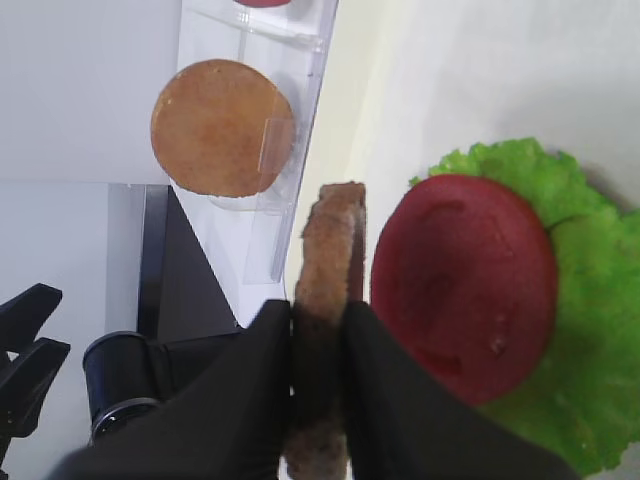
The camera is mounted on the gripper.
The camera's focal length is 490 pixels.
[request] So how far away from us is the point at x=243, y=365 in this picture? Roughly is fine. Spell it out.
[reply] eighty-five millimetres
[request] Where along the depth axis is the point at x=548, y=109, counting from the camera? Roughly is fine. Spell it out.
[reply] one hundred seventy-two millimetres
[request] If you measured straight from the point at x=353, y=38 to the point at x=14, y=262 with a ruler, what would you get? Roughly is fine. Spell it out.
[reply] one thousand one hundred forty-two millimetres
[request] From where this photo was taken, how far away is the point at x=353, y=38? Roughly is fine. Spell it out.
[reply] two hundred sixty millimetres
